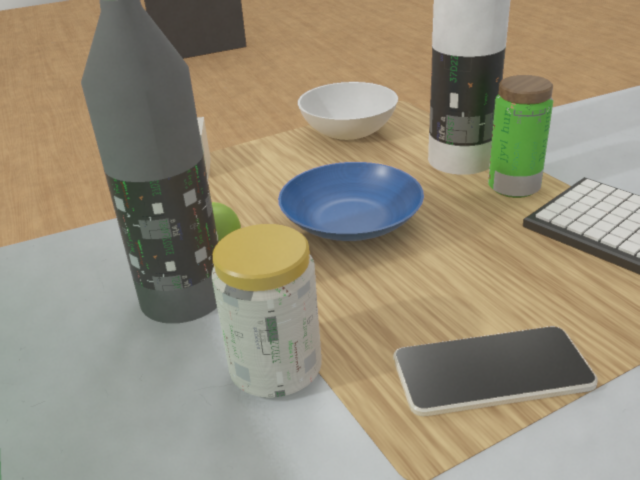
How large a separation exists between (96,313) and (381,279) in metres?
0.288

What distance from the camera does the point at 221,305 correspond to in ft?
1.665

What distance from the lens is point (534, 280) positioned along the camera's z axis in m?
0.659

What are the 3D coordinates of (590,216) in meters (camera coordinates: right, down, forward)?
(0.297, -0.026, 0.724)

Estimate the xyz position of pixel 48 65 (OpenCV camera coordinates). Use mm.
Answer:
(-1388, -892, 3368)

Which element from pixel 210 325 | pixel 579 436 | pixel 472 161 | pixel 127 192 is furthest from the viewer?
pixel 472 161

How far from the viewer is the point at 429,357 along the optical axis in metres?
0.564

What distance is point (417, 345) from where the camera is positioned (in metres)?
0.578

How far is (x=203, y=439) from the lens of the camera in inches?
20.33

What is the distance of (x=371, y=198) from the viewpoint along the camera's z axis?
0.805 m

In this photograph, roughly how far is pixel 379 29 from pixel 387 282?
3.141m

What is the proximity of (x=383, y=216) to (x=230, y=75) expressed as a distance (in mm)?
2472

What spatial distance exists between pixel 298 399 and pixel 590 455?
0.227 metres

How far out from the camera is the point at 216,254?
50.3cm

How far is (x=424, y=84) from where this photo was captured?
283.4cm

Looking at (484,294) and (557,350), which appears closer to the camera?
(557,350)

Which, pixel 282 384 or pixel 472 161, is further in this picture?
pixel 472 161
